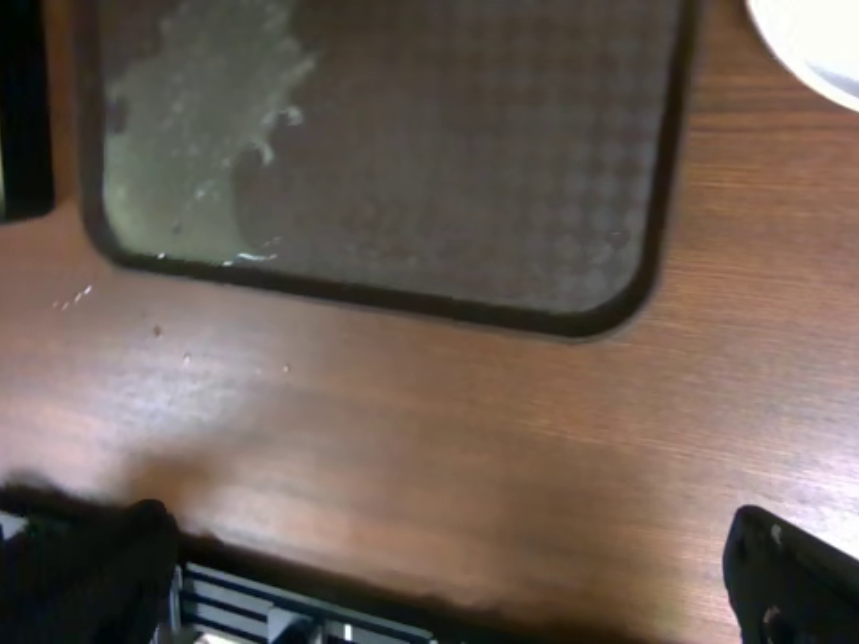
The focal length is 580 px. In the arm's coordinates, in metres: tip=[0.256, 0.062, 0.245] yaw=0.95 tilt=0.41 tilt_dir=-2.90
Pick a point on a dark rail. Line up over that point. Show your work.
Dark rail: at (240, 600)
Spot straight below the gripper: (590, 313)
Error right in the picture ≈ -0.253 m
Error up in the picture ≈ -0.236 m
Picture right, in the arm's axes = (cos(yaw), sin(yaw)) = (cos(0.95), sin(0.95)) = (0.582, 0.813)
Picture up, in the arm's axes = (-sin(yaw), cos(yaw)) = (-0.813, 0.582)
Move = error right × picture right + error up × picture up = -0.253 × (0.582, 0.813) + (-0.236) × (-0.813, 0.582) = (0.045, -0.343) m
Goal = tip + move = (0.256, 0.062) + (0.045, -0.343) = (0.301, -0.281) m
Distance to move = √(0.045² + (-0.343)²) = 0.346 m
Lined up to begin with (within 0.02 m)? 0.346 ≥ 0.02, so no
